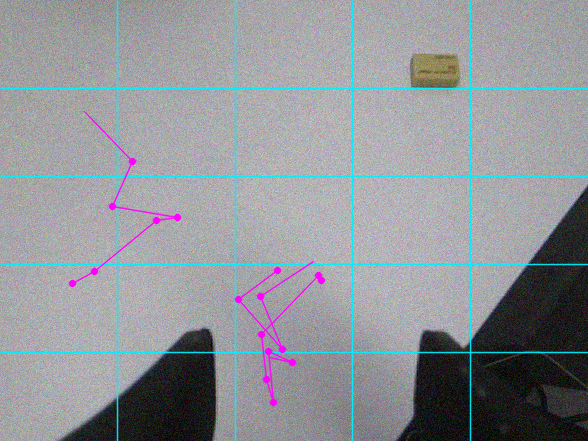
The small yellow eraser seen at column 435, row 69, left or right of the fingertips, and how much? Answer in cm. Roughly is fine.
9 centimeters to the right
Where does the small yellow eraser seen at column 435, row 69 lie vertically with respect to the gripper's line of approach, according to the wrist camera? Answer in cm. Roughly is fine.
4 centimeters up
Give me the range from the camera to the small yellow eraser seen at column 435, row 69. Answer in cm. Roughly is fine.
38 centimeters
